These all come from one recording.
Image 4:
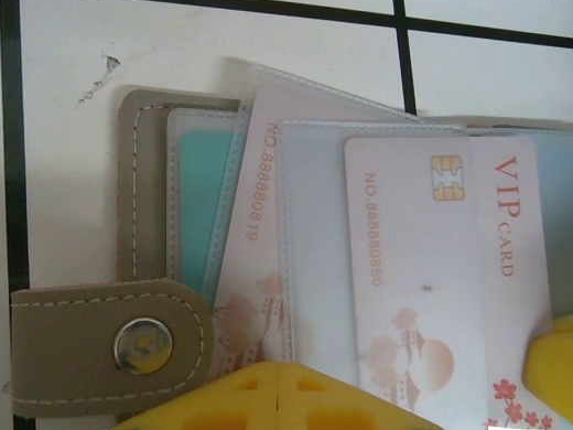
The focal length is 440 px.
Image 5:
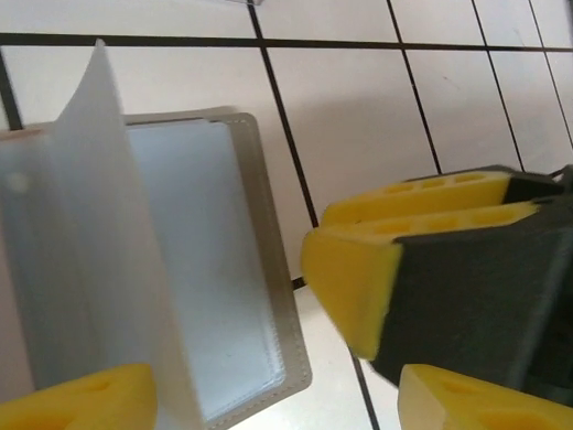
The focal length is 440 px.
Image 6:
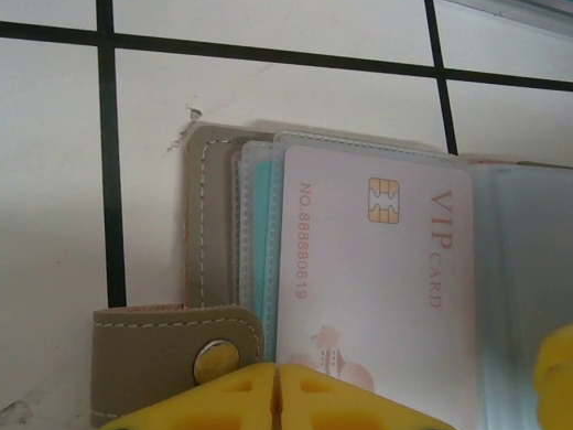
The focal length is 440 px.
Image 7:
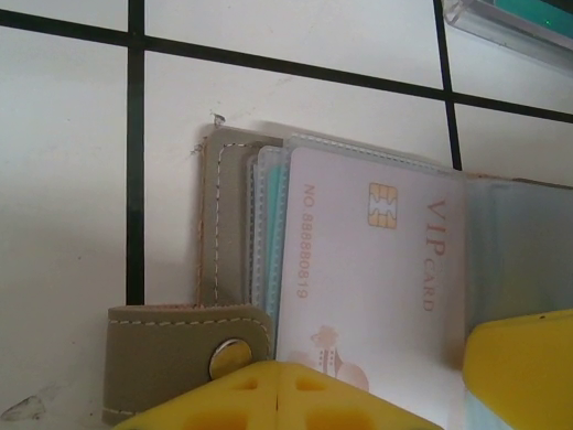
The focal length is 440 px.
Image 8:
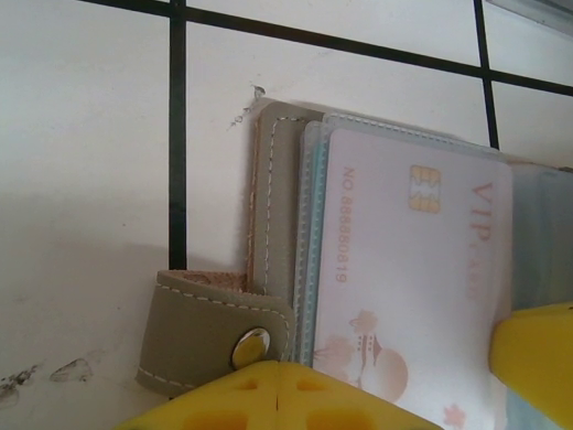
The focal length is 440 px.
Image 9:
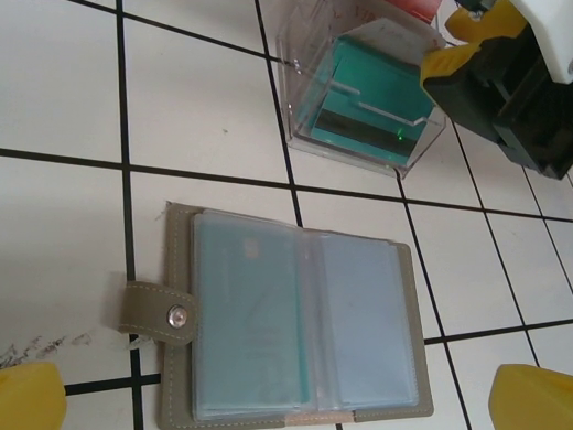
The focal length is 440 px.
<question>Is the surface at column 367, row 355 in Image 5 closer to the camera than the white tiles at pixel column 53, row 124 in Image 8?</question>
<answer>nope</answer>
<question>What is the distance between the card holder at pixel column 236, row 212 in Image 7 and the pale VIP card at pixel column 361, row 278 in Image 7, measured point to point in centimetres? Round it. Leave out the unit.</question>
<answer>3</answer>
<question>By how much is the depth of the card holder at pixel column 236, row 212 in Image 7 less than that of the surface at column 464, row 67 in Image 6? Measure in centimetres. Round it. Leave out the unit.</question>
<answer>4</answer>
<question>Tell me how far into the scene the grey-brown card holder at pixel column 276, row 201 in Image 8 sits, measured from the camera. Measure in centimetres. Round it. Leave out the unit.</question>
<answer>10</answer>
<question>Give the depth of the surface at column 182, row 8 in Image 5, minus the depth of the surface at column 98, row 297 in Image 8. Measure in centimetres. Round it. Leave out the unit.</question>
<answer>8</answer>
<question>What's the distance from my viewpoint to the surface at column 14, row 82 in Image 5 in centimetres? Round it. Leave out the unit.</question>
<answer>12</answer>
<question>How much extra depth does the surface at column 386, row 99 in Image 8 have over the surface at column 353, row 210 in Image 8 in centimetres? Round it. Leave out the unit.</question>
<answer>2</answer>
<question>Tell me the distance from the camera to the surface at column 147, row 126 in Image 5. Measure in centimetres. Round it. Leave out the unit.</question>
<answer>14</answer>
